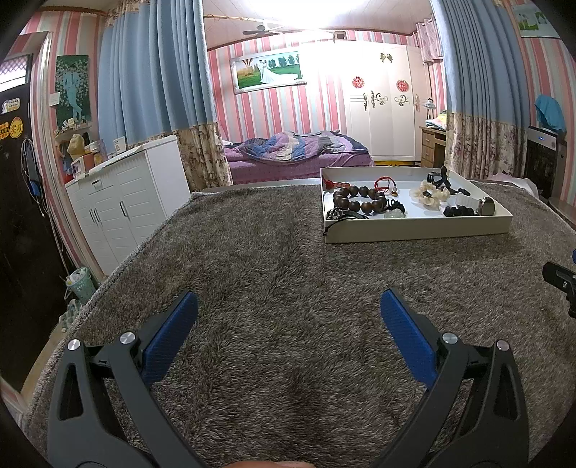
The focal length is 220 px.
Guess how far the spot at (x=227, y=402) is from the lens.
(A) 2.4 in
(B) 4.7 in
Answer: B
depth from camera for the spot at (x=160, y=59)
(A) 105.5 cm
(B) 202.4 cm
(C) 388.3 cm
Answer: A
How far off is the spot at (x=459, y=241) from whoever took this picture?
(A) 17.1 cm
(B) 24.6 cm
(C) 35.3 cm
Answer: B
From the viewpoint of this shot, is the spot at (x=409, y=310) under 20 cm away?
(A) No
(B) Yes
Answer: B
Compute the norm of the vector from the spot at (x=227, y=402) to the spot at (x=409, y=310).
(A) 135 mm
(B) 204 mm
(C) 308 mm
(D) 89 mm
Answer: A
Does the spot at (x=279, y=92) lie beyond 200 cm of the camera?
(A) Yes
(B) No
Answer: A
